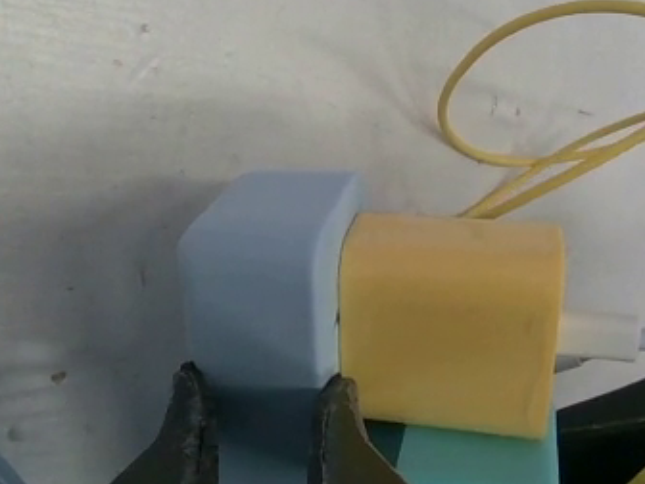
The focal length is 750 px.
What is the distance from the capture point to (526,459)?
0.478 feet

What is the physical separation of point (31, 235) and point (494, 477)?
4.19 inches

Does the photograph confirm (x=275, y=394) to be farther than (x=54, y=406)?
No

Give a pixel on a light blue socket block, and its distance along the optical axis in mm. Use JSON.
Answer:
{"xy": [263, 279], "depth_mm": 129}

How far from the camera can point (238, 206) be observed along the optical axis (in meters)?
0.139

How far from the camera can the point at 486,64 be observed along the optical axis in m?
0.254

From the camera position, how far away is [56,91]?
15.7 cm

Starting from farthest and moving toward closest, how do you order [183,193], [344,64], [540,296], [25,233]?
[344,64] > [183,193] > [25,233] > [540,296]

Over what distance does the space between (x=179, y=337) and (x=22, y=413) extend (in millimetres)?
41

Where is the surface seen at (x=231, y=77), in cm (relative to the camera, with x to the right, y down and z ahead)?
(-2.2, -4.0, 18.6)

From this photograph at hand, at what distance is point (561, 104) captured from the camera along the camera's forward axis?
0.290m

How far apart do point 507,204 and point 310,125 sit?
9.0 cm

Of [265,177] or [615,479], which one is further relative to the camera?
[615,479]

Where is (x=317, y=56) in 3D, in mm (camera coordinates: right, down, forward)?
(-1, -50, 203)

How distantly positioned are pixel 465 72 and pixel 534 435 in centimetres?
12.9

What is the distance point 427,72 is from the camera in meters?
0.234

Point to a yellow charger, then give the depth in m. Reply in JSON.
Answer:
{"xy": [450, 321], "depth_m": 0.140}

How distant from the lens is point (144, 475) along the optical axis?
95 mm

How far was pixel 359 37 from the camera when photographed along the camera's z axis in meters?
0.213
